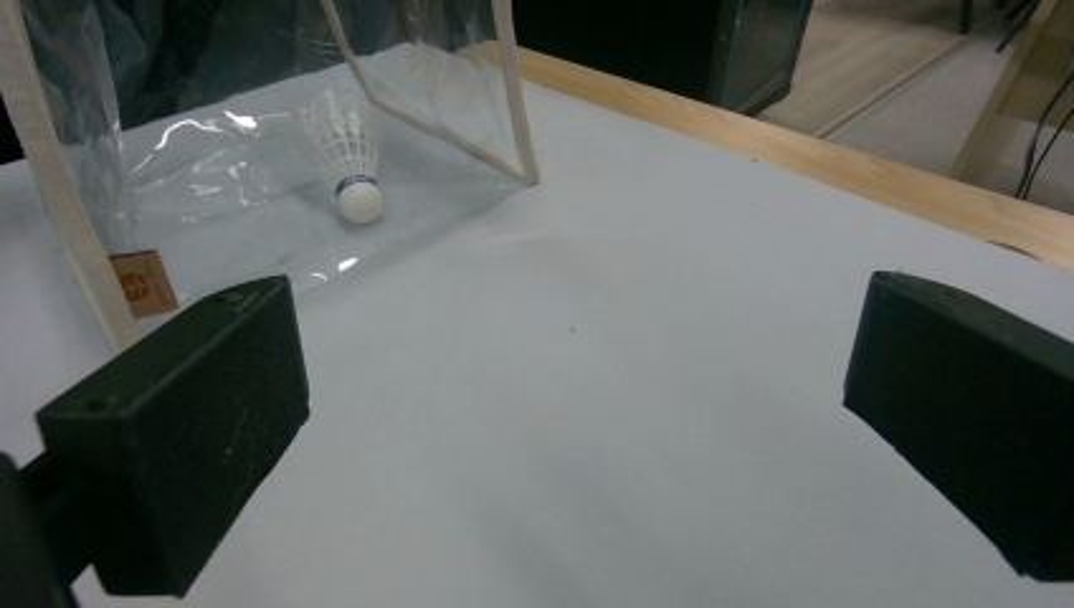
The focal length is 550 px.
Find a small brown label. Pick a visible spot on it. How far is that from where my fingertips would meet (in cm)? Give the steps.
Where the fingertips would meet: pixel (579, 335), depth ≈ 11.2 cm
Small brown label: pixel (143, 282), depth ≈ 23.8 cm
Ahead = object depth − fingertip depth = 23.8 − 11.2 = 12.6 cm
Right of the fingertips ≈ -18.0 cm
Down from the fingertips ≈ -1.6 cm
Straight-line distance = √(ahead² + right² + down²) = √(12.6² + (-18.0)² + (-1.6)²) = 22.0 cm
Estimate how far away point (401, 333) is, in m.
0.269
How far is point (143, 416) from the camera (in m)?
0.056
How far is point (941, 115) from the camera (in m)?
1.935
